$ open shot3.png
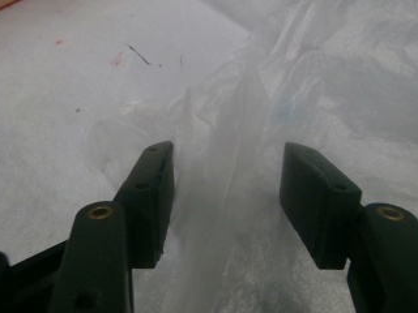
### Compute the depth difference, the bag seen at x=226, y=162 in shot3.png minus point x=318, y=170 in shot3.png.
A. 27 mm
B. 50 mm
A

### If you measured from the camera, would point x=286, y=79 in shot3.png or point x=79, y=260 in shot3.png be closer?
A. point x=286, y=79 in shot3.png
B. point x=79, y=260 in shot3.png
B

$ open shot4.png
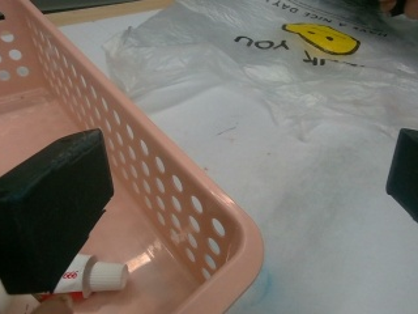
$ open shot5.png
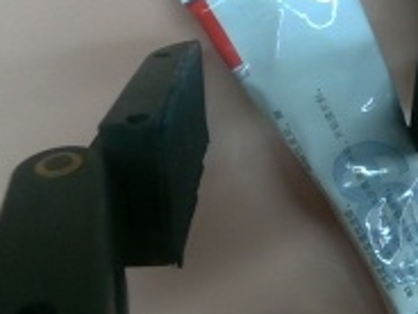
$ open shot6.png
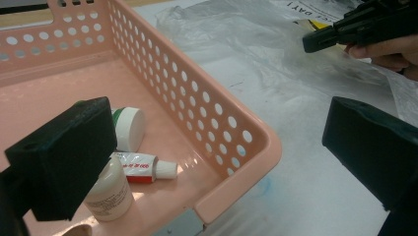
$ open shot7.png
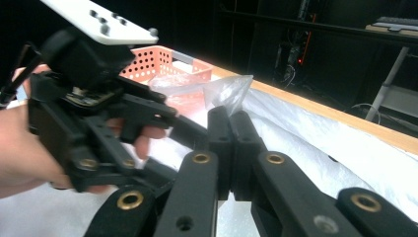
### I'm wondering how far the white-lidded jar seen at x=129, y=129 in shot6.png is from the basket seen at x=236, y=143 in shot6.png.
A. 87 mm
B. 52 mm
A

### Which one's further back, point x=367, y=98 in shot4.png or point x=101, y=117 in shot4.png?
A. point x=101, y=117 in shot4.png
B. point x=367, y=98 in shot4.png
B

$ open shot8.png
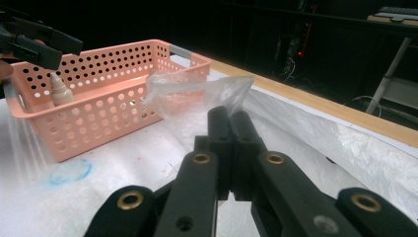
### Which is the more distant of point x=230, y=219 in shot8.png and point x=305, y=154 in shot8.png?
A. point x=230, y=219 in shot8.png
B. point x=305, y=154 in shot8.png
B

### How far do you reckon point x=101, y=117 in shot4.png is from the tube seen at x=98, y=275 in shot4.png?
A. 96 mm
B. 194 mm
A

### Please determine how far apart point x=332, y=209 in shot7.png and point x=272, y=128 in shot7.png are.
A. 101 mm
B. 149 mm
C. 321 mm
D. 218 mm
C

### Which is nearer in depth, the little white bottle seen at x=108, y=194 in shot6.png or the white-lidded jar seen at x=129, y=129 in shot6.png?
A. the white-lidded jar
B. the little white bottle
B

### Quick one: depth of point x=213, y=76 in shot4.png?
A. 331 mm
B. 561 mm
A

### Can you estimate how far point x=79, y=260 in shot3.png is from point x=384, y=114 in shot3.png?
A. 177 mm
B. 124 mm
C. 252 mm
B

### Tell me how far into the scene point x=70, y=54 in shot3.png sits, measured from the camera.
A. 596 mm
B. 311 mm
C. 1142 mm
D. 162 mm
D

